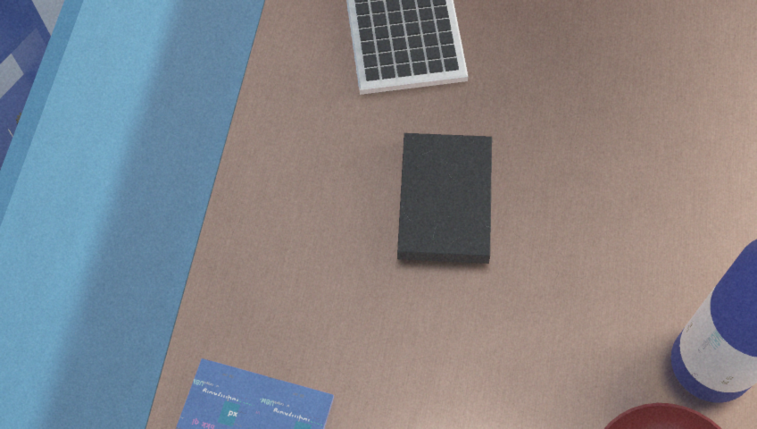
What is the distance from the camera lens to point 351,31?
126.6 cm

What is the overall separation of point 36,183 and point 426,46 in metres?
0.483

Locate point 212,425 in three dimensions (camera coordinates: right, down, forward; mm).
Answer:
(-171, 217, 1068)

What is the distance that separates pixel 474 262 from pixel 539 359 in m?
0.128

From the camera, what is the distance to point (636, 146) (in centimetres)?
120.4

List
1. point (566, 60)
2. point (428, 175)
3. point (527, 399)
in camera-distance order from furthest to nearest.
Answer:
1. point (566, 60)
2. point (428, 175)
3. point (527, 399)

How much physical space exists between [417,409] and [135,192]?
50.1 cm

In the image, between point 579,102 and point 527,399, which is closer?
point 527,399

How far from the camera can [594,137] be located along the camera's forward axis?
1210 millimetres

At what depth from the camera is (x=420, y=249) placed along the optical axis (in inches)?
44.53

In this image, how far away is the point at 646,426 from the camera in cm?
105.0

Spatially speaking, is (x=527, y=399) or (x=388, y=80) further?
(x=388, y=80)

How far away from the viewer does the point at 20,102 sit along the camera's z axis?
2055 millimetres

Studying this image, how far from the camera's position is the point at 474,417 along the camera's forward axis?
1.075 meters

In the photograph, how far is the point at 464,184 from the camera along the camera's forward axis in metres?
1.163

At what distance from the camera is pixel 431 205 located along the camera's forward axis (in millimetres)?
1153

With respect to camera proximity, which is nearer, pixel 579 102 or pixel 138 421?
pixel 579 102

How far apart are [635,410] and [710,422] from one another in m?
0.073

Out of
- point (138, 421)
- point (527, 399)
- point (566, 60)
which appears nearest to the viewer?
point (527, 399)

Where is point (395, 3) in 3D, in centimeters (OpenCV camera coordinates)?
(2.0, -25.9, 127.6)

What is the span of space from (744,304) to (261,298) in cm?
50.9

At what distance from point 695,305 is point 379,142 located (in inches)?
15.63

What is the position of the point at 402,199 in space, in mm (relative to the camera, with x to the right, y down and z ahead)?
(26, -16, 1157)
